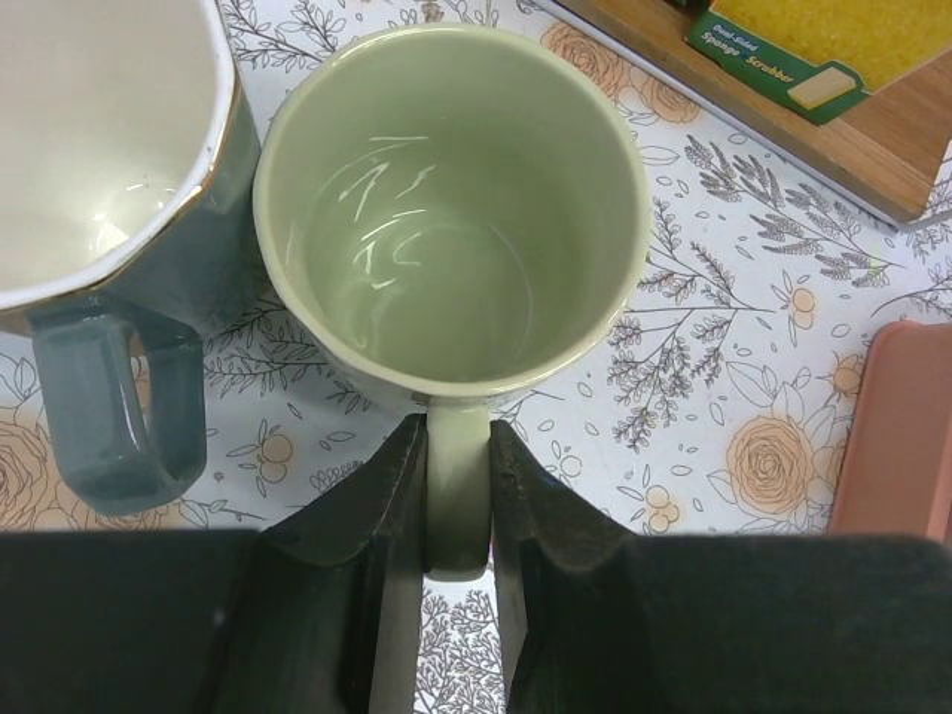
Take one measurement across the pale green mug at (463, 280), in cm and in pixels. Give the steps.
Actual size: about 8.0 cm
Endpoints: (328, 355), (646, 180)
Size in the image = sqrt((646 - 328)^2 + (355 - 180)^2) = 363 px
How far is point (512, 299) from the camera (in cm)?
18.0
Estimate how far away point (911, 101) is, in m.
0.251
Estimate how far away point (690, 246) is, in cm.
23.9
